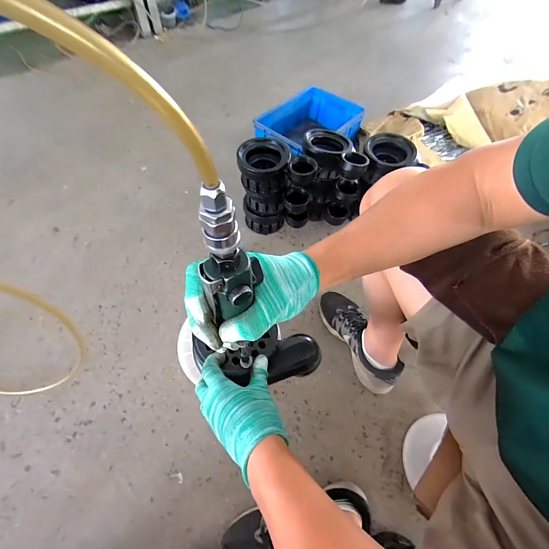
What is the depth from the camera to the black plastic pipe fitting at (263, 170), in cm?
79.4
